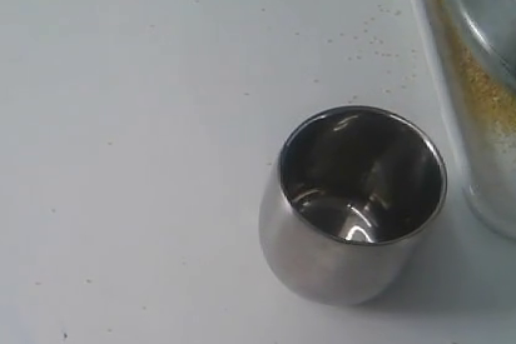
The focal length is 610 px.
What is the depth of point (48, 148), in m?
0.35
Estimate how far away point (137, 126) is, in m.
0.36
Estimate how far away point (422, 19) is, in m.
0.38
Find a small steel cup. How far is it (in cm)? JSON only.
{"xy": [356, 192], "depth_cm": 30.6}
